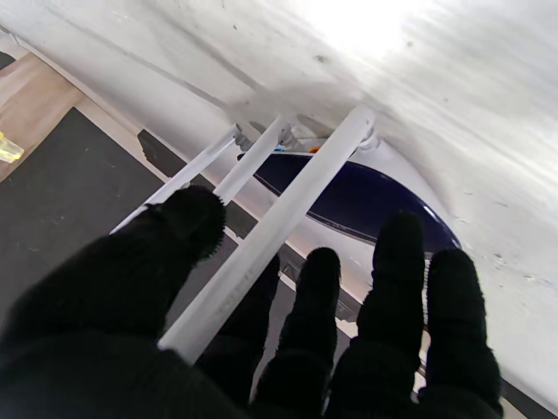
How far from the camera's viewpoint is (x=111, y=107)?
61.8 cm

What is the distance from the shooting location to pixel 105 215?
65.1cm

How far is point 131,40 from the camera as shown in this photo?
280 millimetres

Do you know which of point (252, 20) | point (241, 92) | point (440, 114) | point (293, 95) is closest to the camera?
point (440, 114)

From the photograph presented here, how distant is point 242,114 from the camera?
273mm

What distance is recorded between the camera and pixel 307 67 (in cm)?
17.0

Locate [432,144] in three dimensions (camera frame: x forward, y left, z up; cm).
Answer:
(16.4, -7.8, 3.3)

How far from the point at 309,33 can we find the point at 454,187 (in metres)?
0.115

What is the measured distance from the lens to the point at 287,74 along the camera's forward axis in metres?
0.186

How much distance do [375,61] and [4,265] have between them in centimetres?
79.1

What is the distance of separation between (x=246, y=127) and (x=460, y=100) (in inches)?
7.55

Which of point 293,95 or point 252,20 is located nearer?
point 252,20

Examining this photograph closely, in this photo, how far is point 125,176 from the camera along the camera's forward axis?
2.213 ft

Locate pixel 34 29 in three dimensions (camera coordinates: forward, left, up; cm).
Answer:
(46.4, 37.1, 27.2)

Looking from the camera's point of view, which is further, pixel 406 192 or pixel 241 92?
pixel 241 92

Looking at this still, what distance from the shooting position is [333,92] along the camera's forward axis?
175mm

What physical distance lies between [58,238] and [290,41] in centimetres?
67.8

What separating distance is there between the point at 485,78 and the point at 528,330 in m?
0.282

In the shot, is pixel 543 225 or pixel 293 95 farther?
pixel 293 95

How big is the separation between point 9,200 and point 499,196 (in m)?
0.847

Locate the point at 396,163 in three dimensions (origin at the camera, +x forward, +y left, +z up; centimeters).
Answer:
(19.5, -7.1, 2.8)

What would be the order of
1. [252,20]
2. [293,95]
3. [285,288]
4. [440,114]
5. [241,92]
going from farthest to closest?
[285,288] → [241,92] → [293,95] → [252,20] → [440,114]

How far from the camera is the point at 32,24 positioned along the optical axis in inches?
17.37
